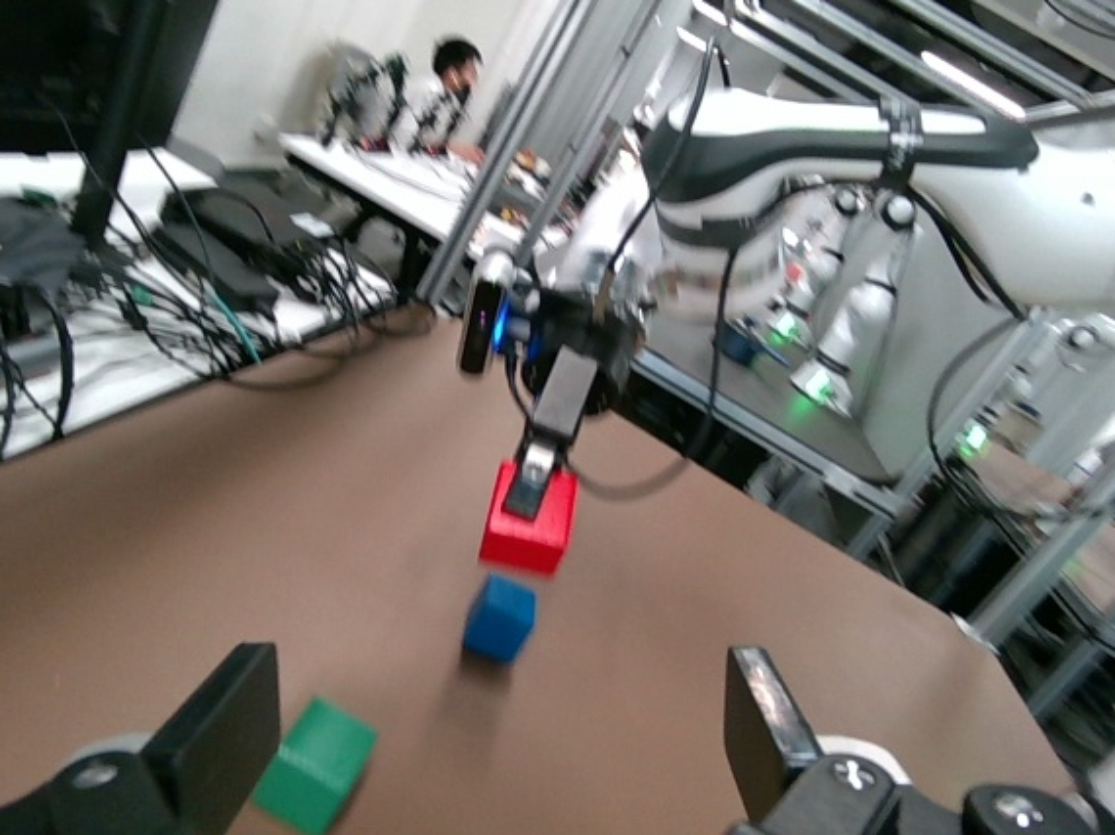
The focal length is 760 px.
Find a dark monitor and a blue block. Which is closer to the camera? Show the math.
Dark monitor: at (67, 4), depth ≈ 80.7 cm
Blue block: at (501, 615), depth ≈ 68.3 cm
Compare the depths: 68.3 < 80.7
Closer: blue block
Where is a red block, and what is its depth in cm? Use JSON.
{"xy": [515, 542], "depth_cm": 57.7}
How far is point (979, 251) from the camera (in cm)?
51.8
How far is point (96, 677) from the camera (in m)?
0.49
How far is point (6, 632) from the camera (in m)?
0.48
